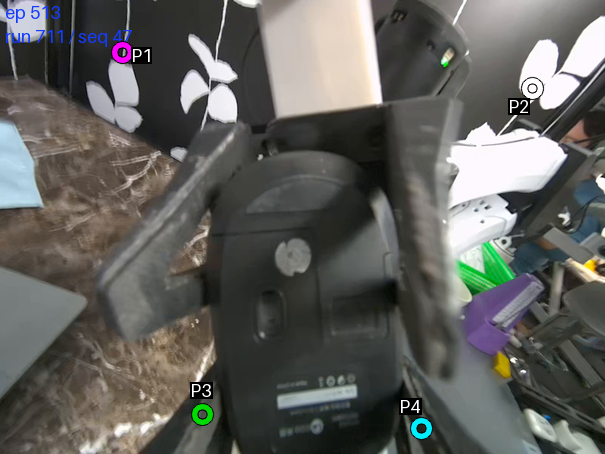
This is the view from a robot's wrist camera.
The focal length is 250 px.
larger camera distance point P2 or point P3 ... point P2
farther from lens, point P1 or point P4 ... point P1
